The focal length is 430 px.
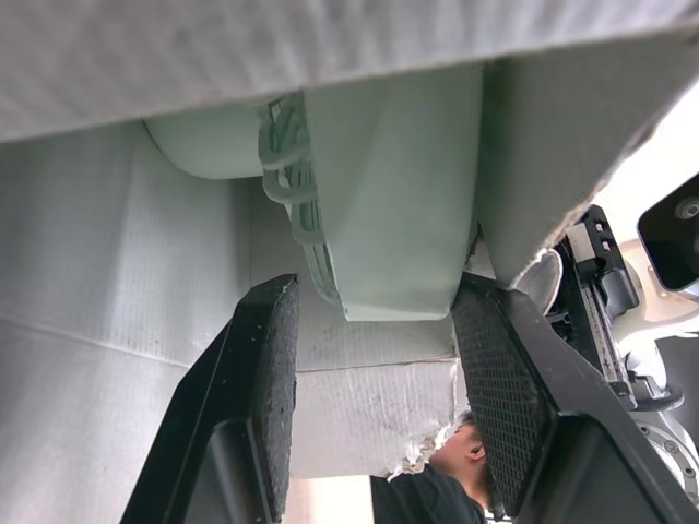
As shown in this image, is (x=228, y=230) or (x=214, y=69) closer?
(x=214, y=69)

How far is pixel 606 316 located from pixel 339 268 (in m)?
0.100

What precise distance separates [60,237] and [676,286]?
0.172 meters

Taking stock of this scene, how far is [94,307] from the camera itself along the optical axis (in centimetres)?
8.8

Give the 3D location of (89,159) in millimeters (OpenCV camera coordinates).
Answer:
(-57, -22, 94)

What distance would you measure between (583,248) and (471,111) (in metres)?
0.097

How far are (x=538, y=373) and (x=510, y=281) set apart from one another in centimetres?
2.1

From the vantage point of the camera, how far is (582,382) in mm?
61

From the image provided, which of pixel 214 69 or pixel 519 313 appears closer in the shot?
pixel 214 69

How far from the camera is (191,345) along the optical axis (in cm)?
12.1

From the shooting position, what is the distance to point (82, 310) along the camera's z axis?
85mm

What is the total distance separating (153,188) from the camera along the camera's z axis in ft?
0.381

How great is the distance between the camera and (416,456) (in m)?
0.175

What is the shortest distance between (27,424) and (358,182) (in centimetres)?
6.8

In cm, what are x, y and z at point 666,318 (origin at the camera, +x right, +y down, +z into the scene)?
(10.5, 2.0, 13.9)

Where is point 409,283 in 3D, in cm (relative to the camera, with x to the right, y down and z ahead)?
(1.3, 0.5, 9.0)

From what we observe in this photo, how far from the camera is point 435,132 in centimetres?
6.6

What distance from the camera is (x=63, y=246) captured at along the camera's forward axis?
83 mm

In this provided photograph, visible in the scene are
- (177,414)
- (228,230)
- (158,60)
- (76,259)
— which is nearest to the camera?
(158,60)

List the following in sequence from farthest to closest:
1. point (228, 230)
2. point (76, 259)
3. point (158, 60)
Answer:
point (228, 230) > point (76, 259) > point (158, 60)

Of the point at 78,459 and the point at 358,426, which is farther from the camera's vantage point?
the point at 358,426

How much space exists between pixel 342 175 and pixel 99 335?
6.1 cm

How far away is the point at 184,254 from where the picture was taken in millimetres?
125
